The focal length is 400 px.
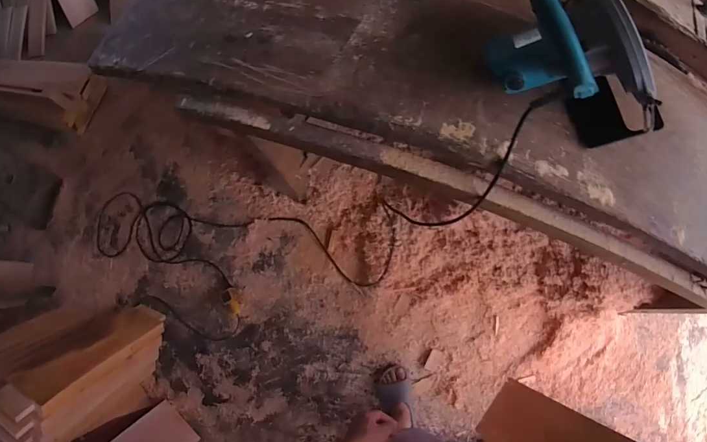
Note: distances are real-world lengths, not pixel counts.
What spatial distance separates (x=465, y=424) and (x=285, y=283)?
2.624ft

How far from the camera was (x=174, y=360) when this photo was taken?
1.323 meters

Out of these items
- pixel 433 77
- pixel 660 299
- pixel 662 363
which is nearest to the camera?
pixel 433 77

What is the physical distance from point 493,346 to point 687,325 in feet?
3.101

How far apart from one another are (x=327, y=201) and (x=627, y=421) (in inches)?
56.83

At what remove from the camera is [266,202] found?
4.645ft

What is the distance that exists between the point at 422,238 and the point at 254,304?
2.071 ft

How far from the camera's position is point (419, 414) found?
48.52 inches

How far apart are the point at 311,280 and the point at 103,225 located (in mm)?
985

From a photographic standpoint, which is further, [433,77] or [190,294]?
[190,294]

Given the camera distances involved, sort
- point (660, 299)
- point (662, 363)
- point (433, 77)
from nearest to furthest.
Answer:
point (433, 77) → point (660, 299) → point (662, 363)

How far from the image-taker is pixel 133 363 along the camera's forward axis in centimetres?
110.7

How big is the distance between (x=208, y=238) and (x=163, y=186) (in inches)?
12.82

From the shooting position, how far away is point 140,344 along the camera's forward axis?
43.12 inches

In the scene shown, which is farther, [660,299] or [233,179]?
[233,179]

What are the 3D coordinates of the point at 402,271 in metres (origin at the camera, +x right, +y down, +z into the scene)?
(0.156, 0.162, 1.266)

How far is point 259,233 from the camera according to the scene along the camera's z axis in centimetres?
140.4

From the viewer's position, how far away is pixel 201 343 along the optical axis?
1338 millimetres

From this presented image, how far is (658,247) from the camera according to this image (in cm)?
50.4

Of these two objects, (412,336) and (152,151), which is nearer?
(412,336)

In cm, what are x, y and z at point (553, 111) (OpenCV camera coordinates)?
(29.5, -17.6, 53.7)

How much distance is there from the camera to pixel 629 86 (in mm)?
381

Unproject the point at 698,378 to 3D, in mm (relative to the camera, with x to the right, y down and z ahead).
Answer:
(1493, 637, 1143)
